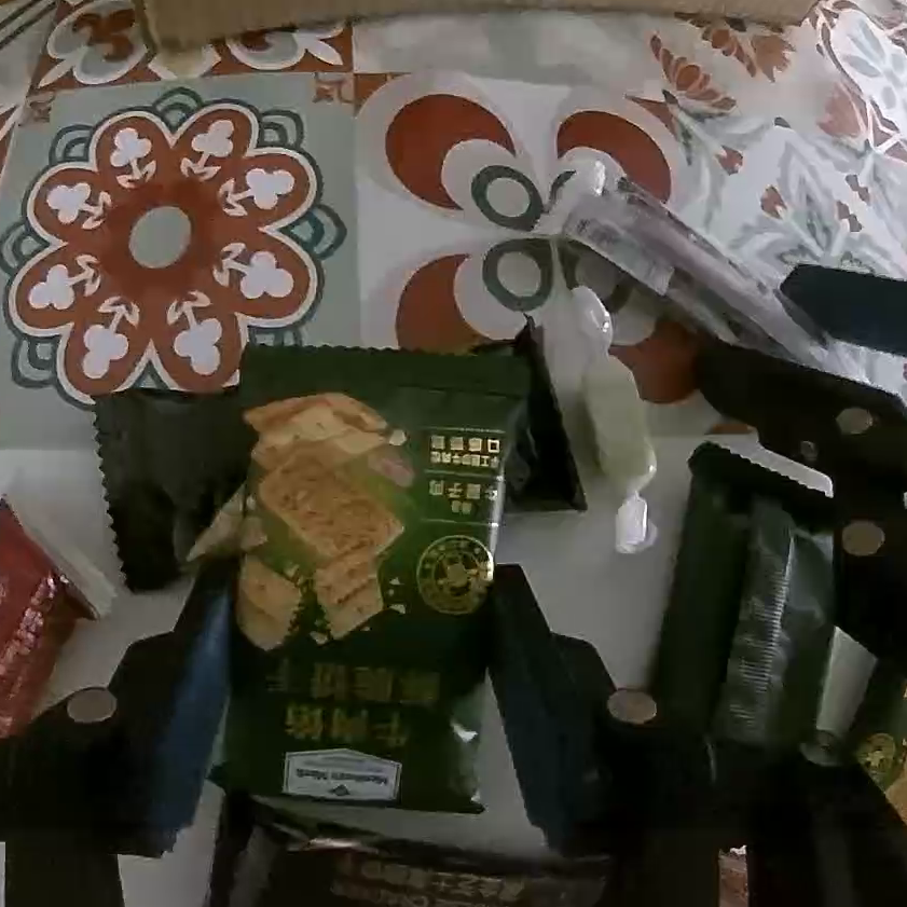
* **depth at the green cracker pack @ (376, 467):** 11 cm
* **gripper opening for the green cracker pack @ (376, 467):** 4 cm
